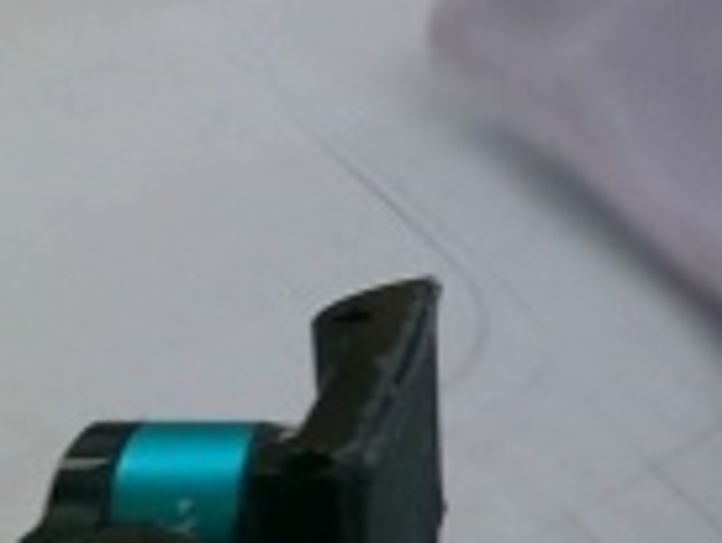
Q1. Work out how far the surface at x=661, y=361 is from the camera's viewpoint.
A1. roughly 8.4 in

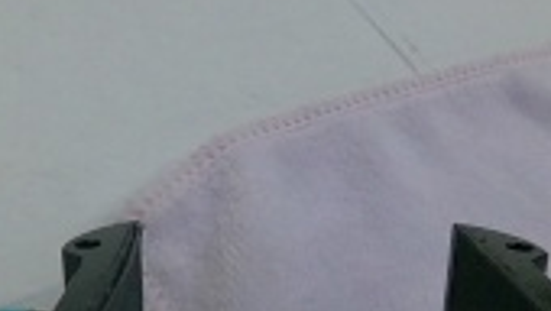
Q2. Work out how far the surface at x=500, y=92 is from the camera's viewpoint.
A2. roughly 7.6 in

